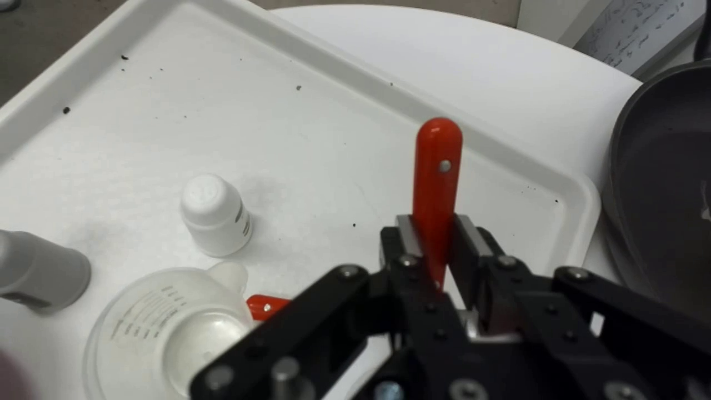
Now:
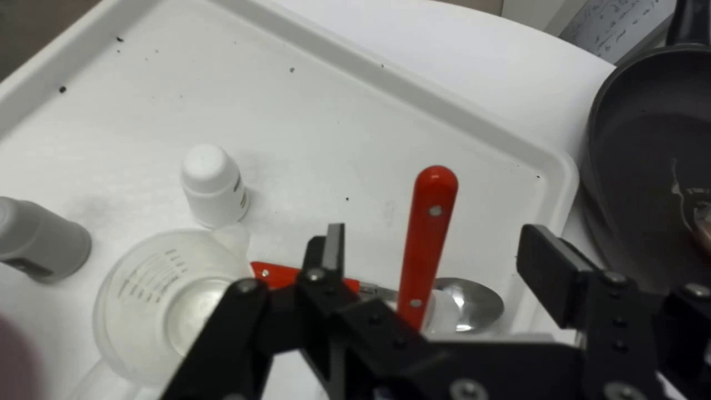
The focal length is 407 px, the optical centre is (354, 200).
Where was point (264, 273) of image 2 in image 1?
[266, 308]
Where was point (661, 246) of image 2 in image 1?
[690, 277]
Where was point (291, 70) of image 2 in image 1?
[297, 88]
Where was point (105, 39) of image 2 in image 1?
[109, 58]
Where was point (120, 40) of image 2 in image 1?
[124, 58]
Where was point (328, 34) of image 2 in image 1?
[336, 51]
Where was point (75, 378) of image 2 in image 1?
out of view
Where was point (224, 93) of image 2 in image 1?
[229, 113]
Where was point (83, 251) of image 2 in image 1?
[82, 280]
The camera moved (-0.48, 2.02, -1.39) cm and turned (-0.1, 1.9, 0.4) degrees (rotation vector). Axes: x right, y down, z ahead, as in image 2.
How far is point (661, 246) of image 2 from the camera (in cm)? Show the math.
Same point in image 1: (690, 277)
Lens distortion: small
Without the rotation = (690, 277) rotated by (0.1, -1.9, -0.4) degrees = (668, 272)
Parallax in y = 272 - 246 = 26 px
Pixels from centre = 272 - 200 = 72 px
Depth = (focal length × move down - pixels from centre × move ahead) / parallax = (407 × 2.02 - 72 × (-1.39)) / 26 = (822.14 - (-100.08)) / 26 = 922.22 / 26 = 35.5 cm
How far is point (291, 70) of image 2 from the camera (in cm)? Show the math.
Same point in image 1: (297, 88)
Lens distortion: small
Without the rotation = (297, 88) rotated by (0.1, -1.9, -0.4) degrees = (282, 87)
Parallax in y = 87 - 70 = 17 px
Pixels from centre = 87 - 200 = -113 px
Depth = (focal length × move down - pixels from centre × move ahead) / parallax = (407 × 2.02 - (-113) × (-1.39)) / 17 = (822.14 - 157.07) / 17 = 665.07 / 17 = 39.1 cm
